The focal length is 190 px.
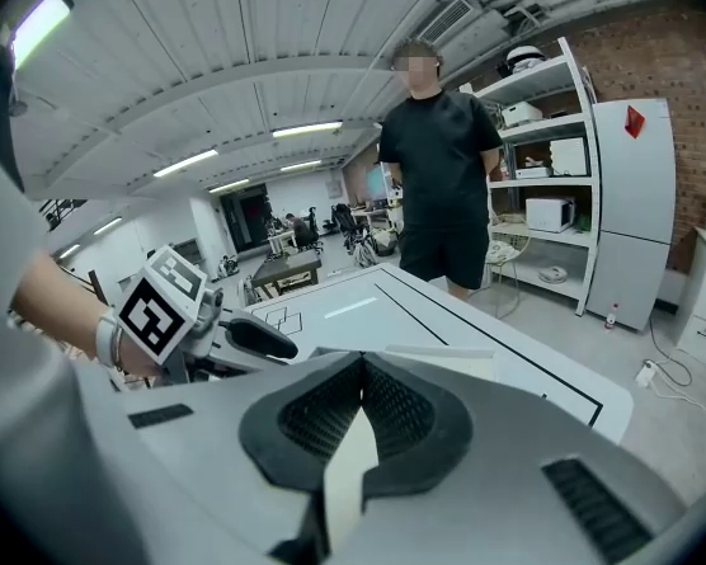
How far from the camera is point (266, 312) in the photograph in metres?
0.620

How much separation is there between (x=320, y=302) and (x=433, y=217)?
66.0 cm

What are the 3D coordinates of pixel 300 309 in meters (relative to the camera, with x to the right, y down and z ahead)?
(-0.167, 0.086, 0.601)

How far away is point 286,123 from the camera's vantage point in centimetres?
287.4

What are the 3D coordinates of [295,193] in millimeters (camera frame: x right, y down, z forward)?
(-1646, -2456, 4924)

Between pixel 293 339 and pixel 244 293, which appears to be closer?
pixel 293 339

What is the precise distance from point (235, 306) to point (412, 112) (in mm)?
3295

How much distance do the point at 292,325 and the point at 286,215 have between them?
16.900 feet

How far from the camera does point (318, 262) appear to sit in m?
1.660

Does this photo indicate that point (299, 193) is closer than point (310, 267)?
No

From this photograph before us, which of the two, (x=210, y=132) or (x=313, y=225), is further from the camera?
(x=313, y=225)

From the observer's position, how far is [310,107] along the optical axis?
2.498m

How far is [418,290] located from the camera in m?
0.517

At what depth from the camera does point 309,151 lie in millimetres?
4630

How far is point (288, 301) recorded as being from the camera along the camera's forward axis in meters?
0.666

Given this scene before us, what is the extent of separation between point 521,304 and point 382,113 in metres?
4.343

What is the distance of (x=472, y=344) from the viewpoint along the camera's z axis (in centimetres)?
29.7
